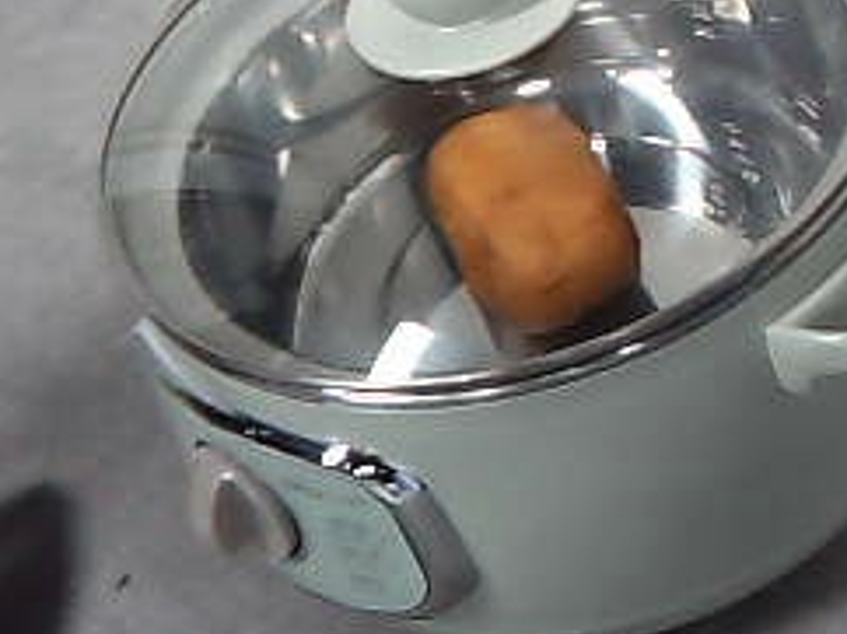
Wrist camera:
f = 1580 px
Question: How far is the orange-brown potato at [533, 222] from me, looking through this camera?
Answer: 18 inches

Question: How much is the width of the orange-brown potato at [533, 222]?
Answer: 2 inches

